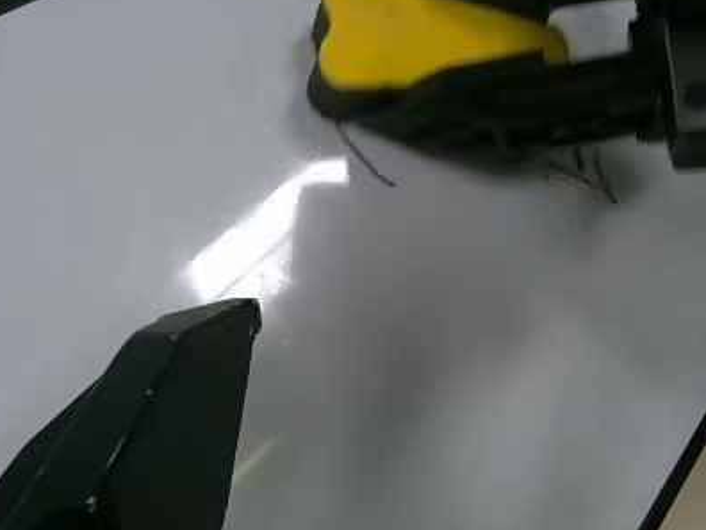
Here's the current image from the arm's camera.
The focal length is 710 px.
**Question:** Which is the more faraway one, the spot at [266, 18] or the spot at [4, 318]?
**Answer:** The spot at [266, 18].

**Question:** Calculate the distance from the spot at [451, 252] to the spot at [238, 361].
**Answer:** 8.9 cm.

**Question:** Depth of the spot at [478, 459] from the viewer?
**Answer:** 16.1 cm.

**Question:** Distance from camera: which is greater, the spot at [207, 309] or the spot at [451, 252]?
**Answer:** The spot at [451, 252].

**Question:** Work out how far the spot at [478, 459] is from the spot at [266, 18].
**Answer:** 12.2 cm.

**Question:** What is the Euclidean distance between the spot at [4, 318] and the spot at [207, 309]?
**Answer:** 6.4 cm.

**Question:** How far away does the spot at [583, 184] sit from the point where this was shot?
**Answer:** 19.5 cm.

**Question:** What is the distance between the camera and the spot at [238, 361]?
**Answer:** 9.9 cm.

